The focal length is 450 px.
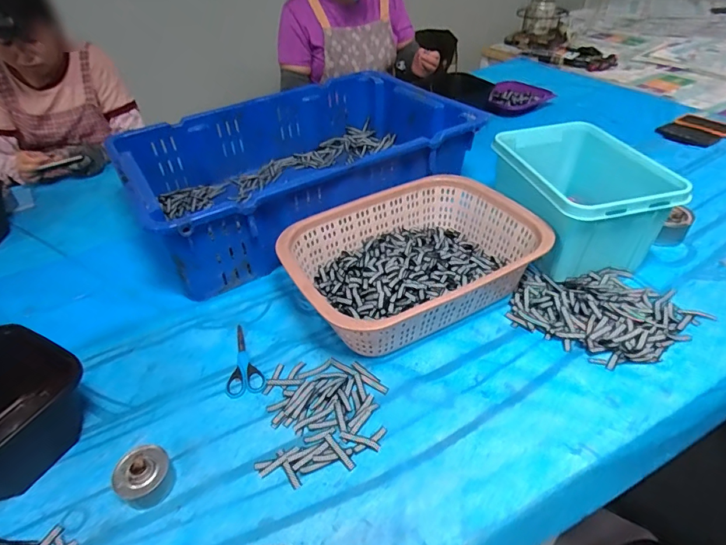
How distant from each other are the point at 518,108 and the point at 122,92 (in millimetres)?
1388

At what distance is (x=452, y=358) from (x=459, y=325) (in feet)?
0.212

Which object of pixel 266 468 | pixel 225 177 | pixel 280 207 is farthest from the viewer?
pixel 225 177

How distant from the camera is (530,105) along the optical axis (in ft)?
4.262

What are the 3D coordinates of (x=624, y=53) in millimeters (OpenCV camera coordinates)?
(945, -790, 1652)

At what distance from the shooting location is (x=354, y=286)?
0.685 m

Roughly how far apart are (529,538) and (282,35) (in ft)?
5.441

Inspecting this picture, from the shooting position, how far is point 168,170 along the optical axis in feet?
3.422

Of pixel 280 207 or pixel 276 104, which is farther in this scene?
pixel 276 104

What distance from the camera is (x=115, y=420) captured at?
58.9 cm

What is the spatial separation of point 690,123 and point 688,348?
2.661ft

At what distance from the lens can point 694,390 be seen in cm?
57.7

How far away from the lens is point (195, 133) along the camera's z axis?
1041 mm

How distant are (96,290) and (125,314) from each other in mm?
138

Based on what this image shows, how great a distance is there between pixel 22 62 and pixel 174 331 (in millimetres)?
1319

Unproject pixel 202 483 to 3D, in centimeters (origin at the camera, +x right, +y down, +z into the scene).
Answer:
(-18.8, 24.7, 51.5)

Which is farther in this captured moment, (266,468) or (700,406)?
(700,406)

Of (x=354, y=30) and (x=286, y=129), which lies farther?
(x=354, y=30)

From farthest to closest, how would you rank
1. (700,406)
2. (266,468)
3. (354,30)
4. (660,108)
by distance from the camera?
(354,30)
(660,108)
(700,406)
(266,468)

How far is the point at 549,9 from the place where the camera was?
1.802m

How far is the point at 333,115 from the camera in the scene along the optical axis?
1169 millimetres

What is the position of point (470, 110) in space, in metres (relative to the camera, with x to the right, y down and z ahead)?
(0.218, -0.328, 0.914)

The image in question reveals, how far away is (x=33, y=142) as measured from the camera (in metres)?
1.867
